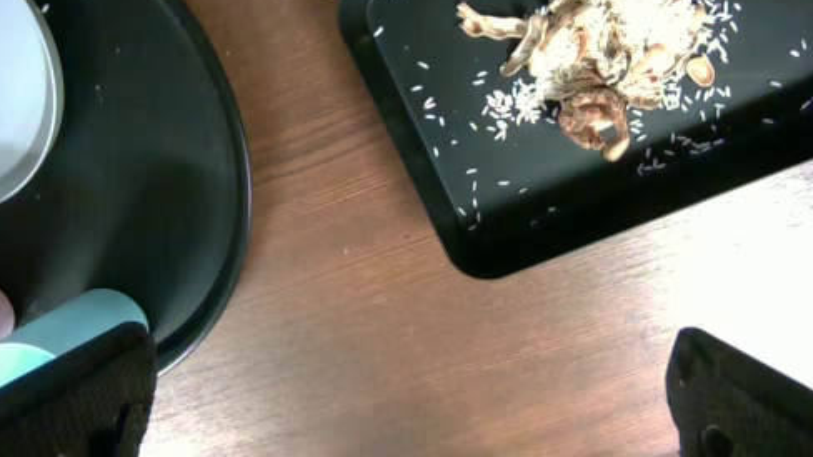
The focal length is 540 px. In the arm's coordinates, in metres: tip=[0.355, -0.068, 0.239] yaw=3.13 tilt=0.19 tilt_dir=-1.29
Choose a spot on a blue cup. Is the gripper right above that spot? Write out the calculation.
Blue cup: pixel (100, 309)
Where the gripper would land: (433, 117)
Gap right in the image ≈ -0.216 m
Gap up in the image ≈ -0.128 m
Image right, in the arm's axes = (cos(yaw), sin(yaw)) = (cos(3.13), sin(3.13)) = (-1.000, 0.012)
Image up, in the arm's axes = (-sin(yaw), cos(yaw)) = (-0.012, -1.000)
Move = gap right * image right + gap up * image up = -0.216 * (-1.000, 0.012) + (-0.128) * (-0.012, -1.000) = (0.218, 0.125) m
Goal = tip + move = (0.355, -0.068) + (0.218, 0.125) = (0.573, 0.057) m
Length of the move = sqrt(0.218^2 + 0.125^2) = 0.251 m
Lined up (within 0.02 m)? 0.251 >= 0.02, so no
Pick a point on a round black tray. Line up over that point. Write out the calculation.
Round black tray: pixel (125, 220)
Where the gripper would land: (433, 117)
Gap right in the image ≈ -0.206 m
Gap up in the image ≈ -0.075 m
Image right, in the arm's axes = (cos(yaw), sin(yaw)) = (cos(3.13), sin(3.13)) = (-1.000, 0.012)
Image up, in the arm's axes = (-sin(yaw), cos(yaw)) = (-0.012, -1.000)
Move = gap right * image right + gap up * image up = -0.206 * (-1.000, 0.012) + (-0.075) * (-0.012, -1.000) = (0.207, 0.073) m
Goal = tip + move = (0.355, -0.068) + (0.207, 0.073) = (0.562, 0.005) m
Length of the move = sqrt(0.207^2 + 0.073^2) = 0.219 m
Lined up before the move (within 0.02 m)? 0.219 >= 0.02, so no
